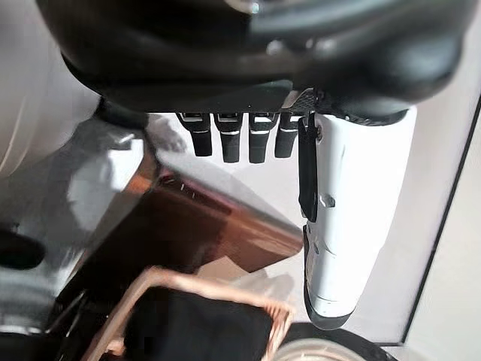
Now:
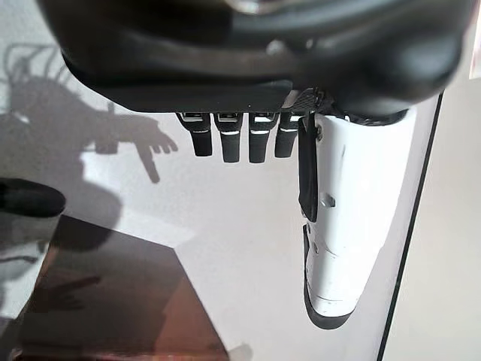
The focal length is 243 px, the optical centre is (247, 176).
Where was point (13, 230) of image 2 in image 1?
[102, 138]
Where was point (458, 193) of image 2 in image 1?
out of view
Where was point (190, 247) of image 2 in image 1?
[240, 177]
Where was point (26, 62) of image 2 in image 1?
out of view
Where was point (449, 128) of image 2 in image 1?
out of view
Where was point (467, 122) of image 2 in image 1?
out of view
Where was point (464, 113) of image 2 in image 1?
out of view
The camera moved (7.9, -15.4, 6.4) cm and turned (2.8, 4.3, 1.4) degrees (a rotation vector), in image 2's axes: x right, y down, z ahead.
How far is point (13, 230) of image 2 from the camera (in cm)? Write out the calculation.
In image 1: (102, 138)
Lens distortion: small
Without the rotation = (102, 138) rotated by (-2.8, -4.3, -1.4) degrees = (76, 152)
Disparity in y = 152 - 230 = -78 px
Pixels from centre = 152 - 176 = -24 px
Depth = (focal length * move down - pixels from centre * move ahead) / disparity = (243 * (-15.4) - (-24) * 6.4) / (-78) = (-3742.2 - (-153.6)) / (-78) = -3588.6 / (-78) = 46.0 cm
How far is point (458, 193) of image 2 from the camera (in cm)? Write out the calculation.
In image 1: out of view, so can't triangulate
Estimated depth: about 128.6 cm
